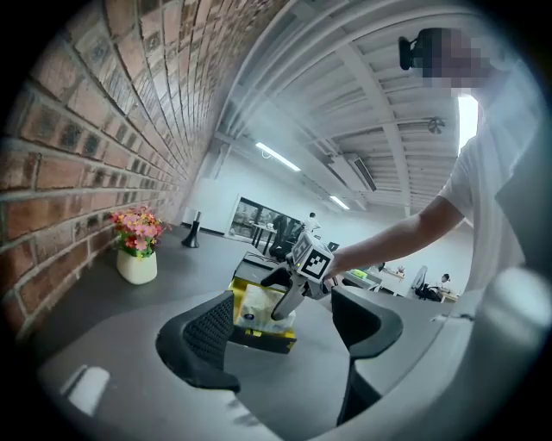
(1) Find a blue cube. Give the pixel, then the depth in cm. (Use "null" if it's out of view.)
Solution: null
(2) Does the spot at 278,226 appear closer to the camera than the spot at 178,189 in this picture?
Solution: No
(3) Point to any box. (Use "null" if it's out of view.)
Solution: 258,339
